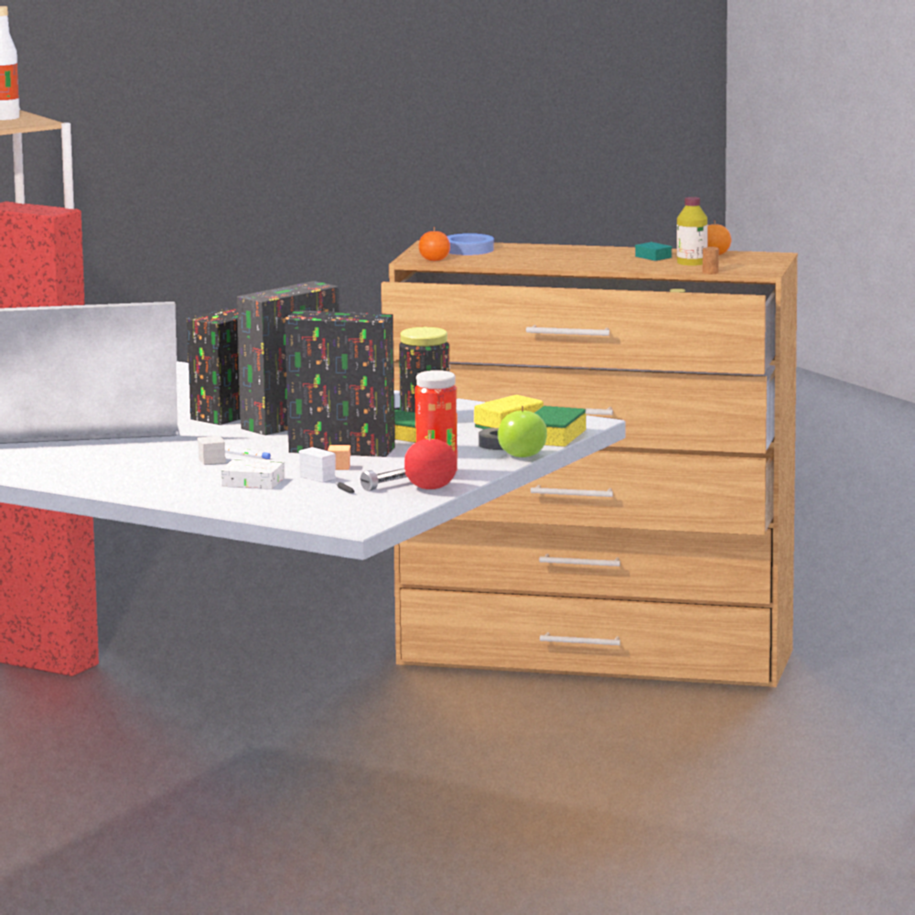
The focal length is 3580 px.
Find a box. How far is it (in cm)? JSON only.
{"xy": [340, 382], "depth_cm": 550.6}
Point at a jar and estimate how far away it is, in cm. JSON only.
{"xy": [436, 408], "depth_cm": 536.9}
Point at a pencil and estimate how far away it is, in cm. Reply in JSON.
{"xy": [248, 452], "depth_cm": 553.4}
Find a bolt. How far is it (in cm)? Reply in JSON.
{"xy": [374, 479], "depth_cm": 532.2}
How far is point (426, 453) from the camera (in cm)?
530.1
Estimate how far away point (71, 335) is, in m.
5.577
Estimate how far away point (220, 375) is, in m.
5.710
